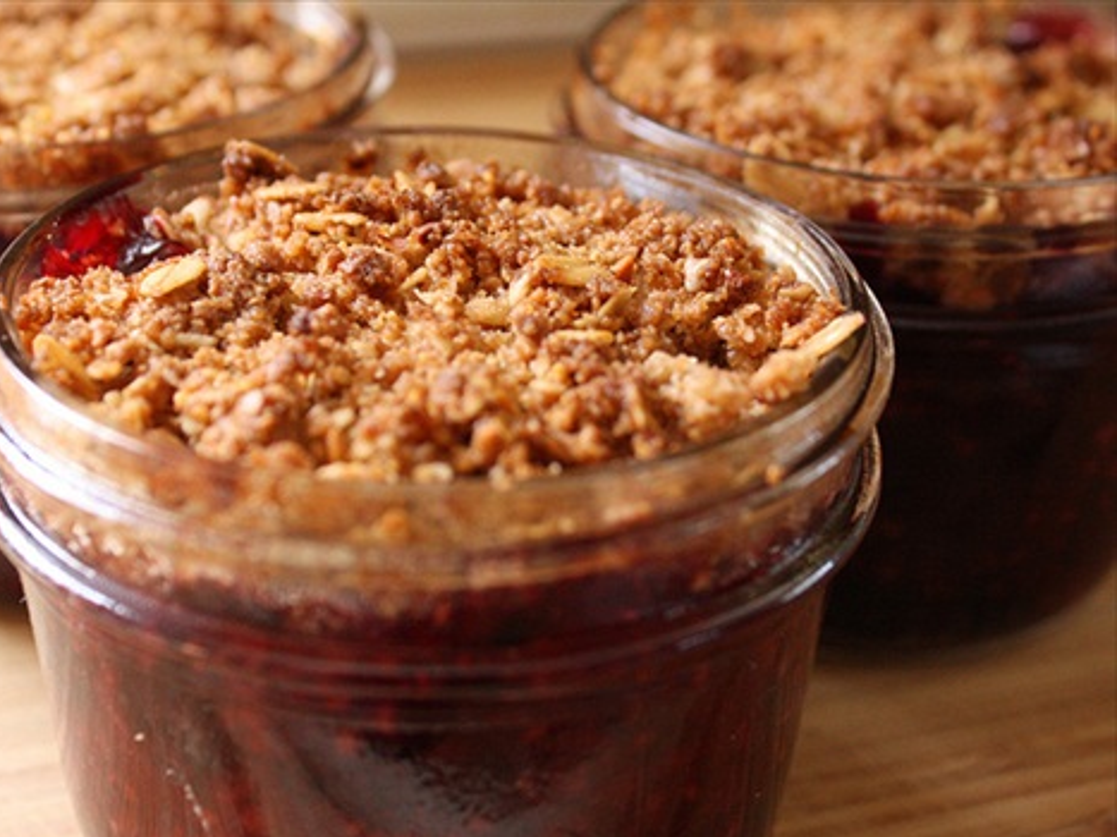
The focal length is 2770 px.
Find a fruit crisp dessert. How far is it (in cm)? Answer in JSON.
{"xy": [429, 321], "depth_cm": 25.7}
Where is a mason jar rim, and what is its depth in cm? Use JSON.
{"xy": [709, 457], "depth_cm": 23.5}
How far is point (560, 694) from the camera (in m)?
0.235
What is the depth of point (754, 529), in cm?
24.1
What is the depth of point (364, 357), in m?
0.250
